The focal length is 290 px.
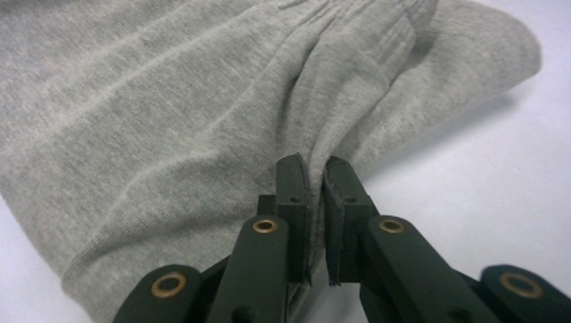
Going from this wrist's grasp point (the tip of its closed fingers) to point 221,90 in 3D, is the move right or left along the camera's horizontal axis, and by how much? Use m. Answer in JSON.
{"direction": "left", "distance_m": 0.032}

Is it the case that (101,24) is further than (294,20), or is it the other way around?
(101,24)

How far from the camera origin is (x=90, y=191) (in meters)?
0.093

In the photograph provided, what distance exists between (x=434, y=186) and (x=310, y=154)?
57mm

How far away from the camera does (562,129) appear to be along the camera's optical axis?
120 millimetres

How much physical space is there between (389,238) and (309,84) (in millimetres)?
55

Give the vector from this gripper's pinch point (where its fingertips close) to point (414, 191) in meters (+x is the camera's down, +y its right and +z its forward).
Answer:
(0.004, 0.041, 0.002)

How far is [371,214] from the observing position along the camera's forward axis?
0.239 ft

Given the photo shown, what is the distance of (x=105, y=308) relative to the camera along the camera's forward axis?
0.082 metres

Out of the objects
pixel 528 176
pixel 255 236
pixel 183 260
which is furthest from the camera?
pixel 528 176

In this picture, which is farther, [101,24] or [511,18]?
[101,24]

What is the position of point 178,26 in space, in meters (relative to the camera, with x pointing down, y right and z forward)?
(-0.055, -0.043, 0.118)

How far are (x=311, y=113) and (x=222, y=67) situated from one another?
0.118ft

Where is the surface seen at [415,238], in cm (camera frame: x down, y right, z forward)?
(1.6, 2.8, 6.2)

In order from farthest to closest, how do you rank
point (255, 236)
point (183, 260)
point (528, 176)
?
point (528, 176), point (183, 260), point (255, 236)

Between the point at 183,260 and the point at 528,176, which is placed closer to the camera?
the point at 183,260

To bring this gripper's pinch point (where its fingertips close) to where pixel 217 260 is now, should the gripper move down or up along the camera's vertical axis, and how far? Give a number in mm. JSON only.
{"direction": "down", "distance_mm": 22}

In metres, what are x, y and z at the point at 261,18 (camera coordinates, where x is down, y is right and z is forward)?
(-0.054, -0.009, 0.108)

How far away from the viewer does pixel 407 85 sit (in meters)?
0.104

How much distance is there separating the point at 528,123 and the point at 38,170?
0.188 metres

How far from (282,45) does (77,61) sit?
0.088 m

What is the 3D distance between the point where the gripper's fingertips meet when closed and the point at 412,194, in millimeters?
41

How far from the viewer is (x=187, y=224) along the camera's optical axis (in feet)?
0.288

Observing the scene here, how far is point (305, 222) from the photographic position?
74mm

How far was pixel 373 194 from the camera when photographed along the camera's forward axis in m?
0.109

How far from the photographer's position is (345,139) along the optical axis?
0.096 meters
